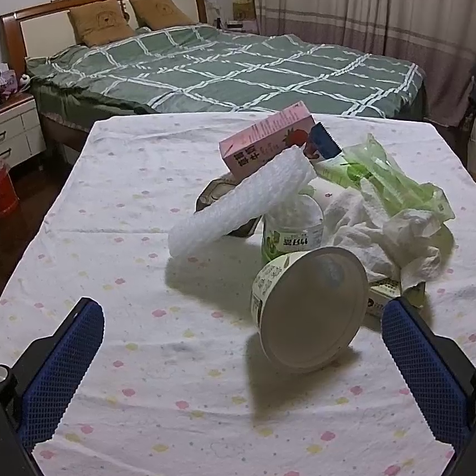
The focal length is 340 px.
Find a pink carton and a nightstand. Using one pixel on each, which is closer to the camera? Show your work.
Pink carton: pixel (261, 142), depth ≈ 41.5 cm
Nightstand: pixel (8, 135), depth ≈ 164.0 cm
Compare the depths: 41.5 < 164.0
Closer: pink carton
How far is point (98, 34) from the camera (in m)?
2.033
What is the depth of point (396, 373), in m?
0.230
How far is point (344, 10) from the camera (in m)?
2.771
